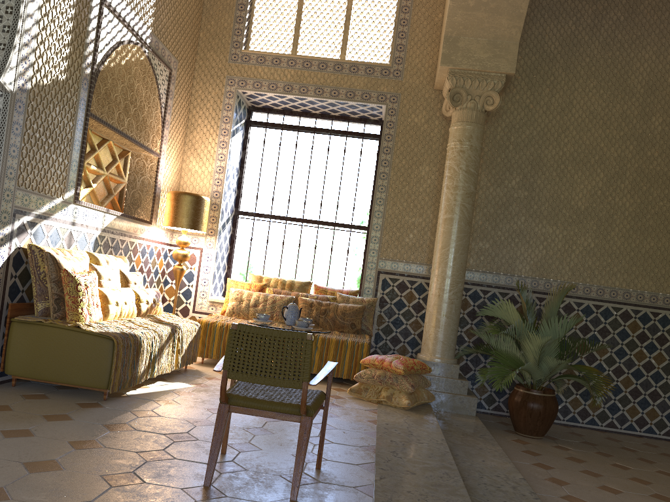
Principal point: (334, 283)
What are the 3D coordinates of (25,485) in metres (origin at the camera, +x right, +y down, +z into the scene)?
(-2.04, 1.33, 3.81)

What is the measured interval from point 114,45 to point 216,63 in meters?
3.23

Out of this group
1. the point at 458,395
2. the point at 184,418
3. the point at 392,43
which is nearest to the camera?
the point at 184,418

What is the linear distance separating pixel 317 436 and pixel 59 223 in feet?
13.6

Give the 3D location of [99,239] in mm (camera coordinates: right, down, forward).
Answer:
(-3331, -620, 8203)

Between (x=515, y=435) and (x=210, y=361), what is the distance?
5112 mm

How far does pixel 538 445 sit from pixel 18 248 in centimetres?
737

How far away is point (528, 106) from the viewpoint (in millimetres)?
10409

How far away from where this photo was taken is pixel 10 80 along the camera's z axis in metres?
5.94

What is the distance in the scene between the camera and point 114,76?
8003 millimetres

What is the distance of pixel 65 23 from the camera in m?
6.72

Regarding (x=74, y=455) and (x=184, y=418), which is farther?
(x=184, y=418)

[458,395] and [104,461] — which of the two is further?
[458,395]

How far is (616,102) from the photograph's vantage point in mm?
10287

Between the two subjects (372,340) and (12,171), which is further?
(372,340)

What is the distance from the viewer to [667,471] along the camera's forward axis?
7961 mm

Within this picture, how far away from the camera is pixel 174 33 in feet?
32.2

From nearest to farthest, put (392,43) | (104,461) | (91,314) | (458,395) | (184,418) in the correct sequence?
(104,461)
(184,418)
(91,314)
(458,395)
(392,43)

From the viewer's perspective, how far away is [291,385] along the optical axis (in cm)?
421

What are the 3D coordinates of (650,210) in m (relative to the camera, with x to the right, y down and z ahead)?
(5.57, -1.28, 10.21)

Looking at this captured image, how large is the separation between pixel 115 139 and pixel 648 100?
9030 mm

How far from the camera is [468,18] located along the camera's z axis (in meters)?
9.23

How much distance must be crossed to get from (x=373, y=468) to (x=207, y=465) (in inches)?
62.5
